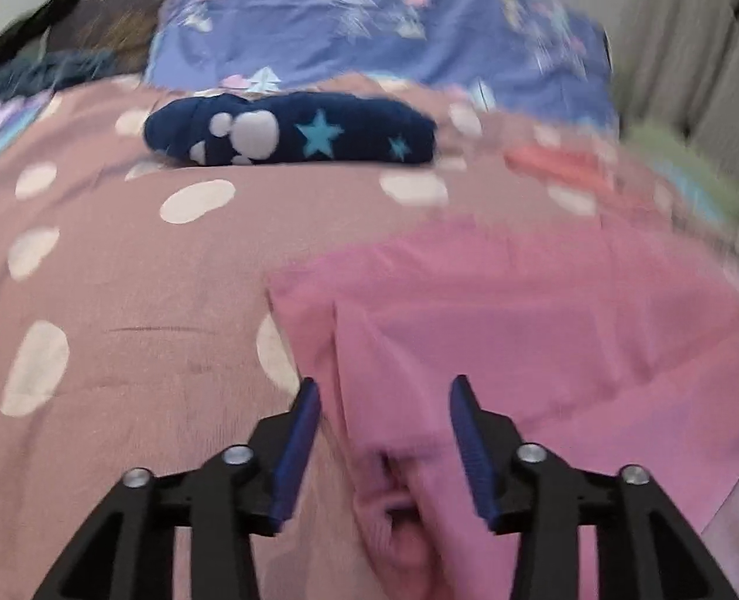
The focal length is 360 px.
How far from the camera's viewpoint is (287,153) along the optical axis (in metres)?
0.387

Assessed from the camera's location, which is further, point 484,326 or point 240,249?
point 240,249

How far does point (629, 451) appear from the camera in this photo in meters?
0.160

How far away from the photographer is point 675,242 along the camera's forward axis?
35.9 cm

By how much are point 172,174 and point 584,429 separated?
447 mm

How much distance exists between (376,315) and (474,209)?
0.582 ft

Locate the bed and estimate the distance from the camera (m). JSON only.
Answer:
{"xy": [128, 335], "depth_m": 0.186}

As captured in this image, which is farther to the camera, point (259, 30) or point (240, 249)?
point (259, 30)

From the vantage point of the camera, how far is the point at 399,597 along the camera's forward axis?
112 millimetres

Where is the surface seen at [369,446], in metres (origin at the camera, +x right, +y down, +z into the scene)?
(0.000, 0.063, 0.146)

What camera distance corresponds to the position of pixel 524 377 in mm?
194

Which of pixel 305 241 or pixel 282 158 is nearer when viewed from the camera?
pixel 305 241

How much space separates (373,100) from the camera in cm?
38.7

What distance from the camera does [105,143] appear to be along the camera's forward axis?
1.313 ft

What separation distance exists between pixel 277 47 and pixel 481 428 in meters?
1.012

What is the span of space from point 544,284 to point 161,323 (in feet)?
0.873

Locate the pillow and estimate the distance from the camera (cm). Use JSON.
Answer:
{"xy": [380, 25], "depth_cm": 78.1}

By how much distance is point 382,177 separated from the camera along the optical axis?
1.119ft

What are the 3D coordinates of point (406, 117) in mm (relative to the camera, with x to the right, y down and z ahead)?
(41, -211, 380)
